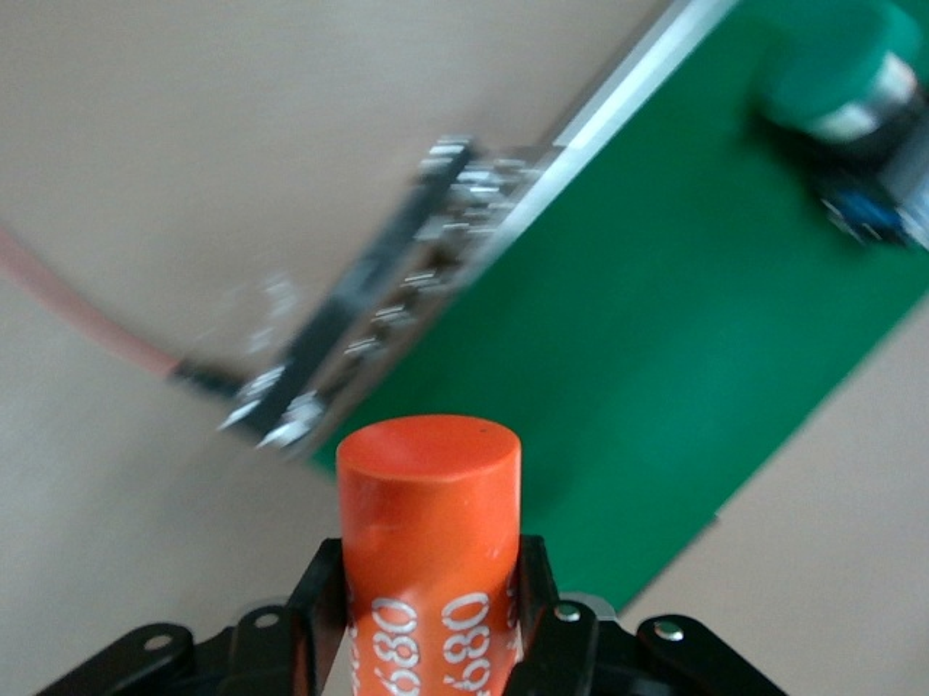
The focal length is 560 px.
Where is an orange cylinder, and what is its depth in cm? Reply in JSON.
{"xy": [427, 482], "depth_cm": 11.4}
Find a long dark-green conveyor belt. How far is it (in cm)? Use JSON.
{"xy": [678, 311], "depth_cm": 19.8}
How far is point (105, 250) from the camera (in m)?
0.213
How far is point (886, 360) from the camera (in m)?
0.326
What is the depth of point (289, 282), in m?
0.233
